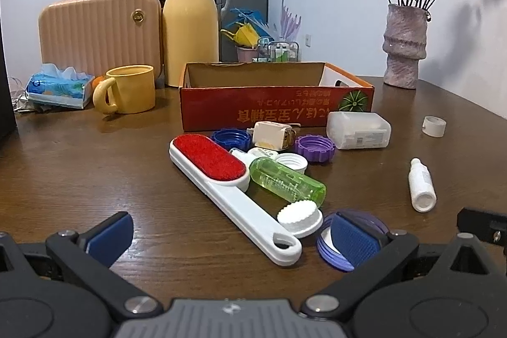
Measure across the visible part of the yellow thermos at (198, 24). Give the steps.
True span ≈ 13.5 cm
Edge pixels: (162, 21), (219, 26)
Span in pixels = sqrt((219 - 162)^2 + (26 - 21)^2) = 57 px
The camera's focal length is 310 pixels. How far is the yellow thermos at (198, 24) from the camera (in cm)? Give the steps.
Distance from the camera = focal length * true span / span in pixels = 310 * 13.5 / 57 = 73.4 cm
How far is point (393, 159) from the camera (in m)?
0.396
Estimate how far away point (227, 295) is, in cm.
20.5
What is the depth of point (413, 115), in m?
0.576
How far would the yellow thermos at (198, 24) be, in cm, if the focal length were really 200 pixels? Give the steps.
Distance from the camera = focal length * true span / span in pixels = 200 * 13.5 / 57 = 47.4 cm
